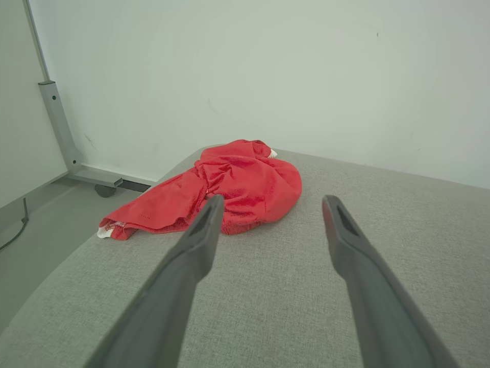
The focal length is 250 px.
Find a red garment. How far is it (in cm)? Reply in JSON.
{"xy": [235, 173], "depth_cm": 32.6}
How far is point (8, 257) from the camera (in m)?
0.658
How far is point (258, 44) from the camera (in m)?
0.595
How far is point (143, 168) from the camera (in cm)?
86.8
